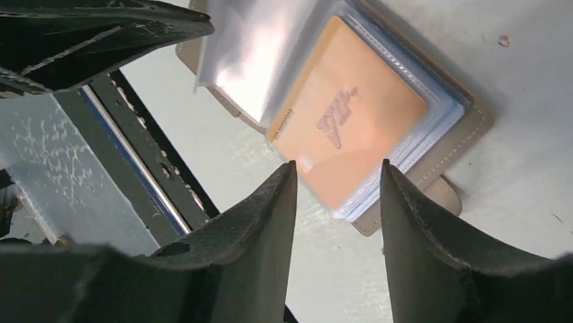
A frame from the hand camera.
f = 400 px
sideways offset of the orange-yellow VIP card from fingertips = 7 mm right.
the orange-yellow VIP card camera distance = 174 mm.
